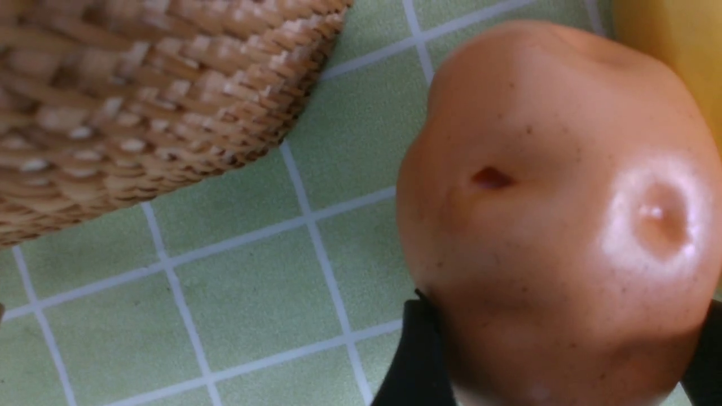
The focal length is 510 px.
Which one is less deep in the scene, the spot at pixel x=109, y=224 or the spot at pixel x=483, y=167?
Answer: spot at pixel x=483, y=167
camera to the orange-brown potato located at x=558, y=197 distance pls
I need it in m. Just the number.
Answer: 0.077
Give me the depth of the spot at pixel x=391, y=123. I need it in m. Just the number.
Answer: 0.149
